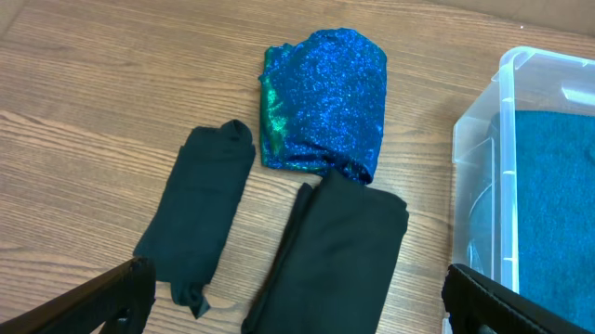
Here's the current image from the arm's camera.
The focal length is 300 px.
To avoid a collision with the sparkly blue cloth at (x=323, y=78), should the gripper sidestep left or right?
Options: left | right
left
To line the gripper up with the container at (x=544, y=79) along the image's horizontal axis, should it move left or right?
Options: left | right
right
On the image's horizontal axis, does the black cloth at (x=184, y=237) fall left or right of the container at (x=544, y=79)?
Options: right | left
left
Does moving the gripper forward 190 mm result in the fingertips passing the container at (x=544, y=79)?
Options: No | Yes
No
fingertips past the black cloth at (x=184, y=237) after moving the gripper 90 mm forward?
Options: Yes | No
No
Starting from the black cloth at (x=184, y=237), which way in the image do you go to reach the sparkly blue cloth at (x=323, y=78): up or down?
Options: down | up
up
